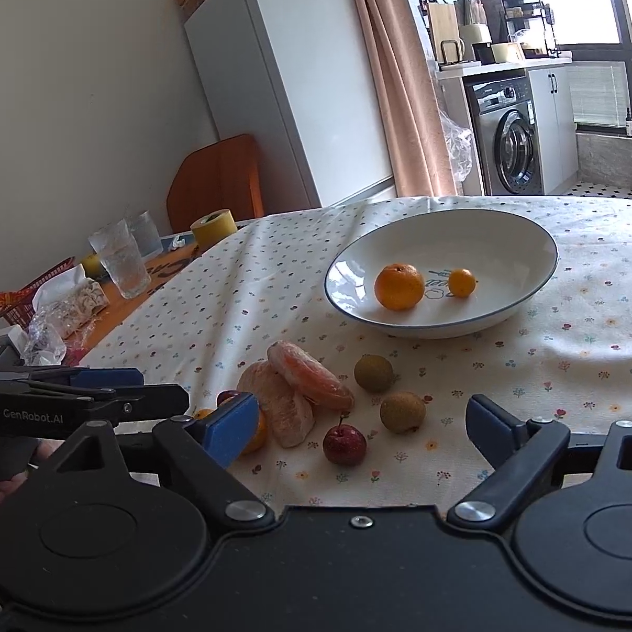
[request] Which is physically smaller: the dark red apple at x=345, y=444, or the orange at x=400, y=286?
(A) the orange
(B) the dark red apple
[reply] (B) the dark red apple
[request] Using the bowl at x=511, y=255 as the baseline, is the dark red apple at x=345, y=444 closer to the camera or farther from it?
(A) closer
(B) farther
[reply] (A) closer
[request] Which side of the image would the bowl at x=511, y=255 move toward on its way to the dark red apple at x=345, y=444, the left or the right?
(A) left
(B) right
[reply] (A) left
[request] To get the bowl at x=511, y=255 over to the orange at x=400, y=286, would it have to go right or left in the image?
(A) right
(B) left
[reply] (B) left
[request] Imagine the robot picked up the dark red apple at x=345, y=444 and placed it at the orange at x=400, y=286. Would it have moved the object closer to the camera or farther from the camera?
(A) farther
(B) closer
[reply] (A) farther
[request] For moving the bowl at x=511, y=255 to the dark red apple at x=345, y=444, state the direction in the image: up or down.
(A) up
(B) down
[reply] (B) down
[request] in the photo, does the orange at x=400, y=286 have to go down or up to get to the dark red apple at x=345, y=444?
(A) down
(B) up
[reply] (A) down
